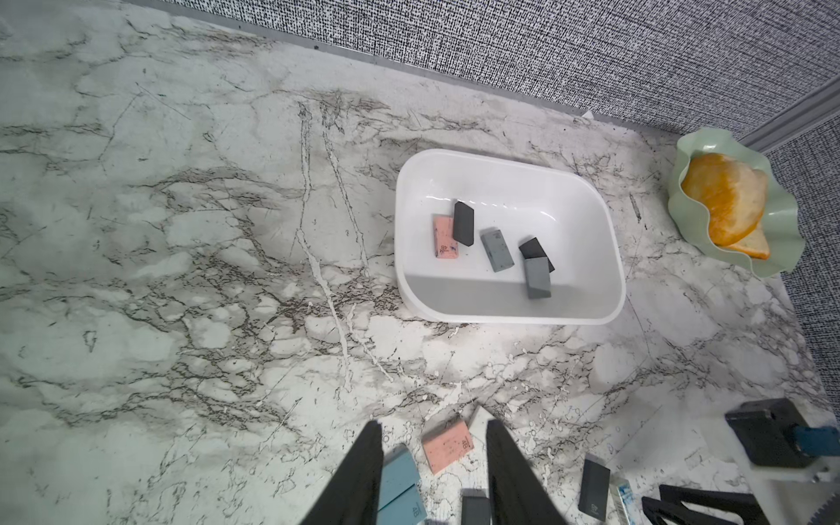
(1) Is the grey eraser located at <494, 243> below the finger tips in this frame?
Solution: Nope
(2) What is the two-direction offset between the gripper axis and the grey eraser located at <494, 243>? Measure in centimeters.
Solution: Right 7.5 cm, down 4.2 cm
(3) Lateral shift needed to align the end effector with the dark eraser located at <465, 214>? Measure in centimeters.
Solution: Right 4.1 cm
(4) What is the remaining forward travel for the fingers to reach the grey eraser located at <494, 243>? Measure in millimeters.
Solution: 249 mm
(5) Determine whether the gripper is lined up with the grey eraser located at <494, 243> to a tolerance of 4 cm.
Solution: Nope
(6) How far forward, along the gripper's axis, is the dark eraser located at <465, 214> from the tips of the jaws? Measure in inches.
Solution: 10.2 in
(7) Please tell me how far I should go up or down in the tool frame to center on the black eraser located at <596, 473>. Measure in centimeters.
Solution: Down 21.6 cm
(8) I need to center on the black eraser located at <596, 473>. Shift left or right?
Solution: Right
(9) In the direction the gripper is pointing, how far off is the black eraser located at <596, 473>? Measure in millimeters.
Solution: 112 mm
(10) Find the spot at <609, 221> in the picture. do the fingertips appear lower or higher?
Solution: Lower
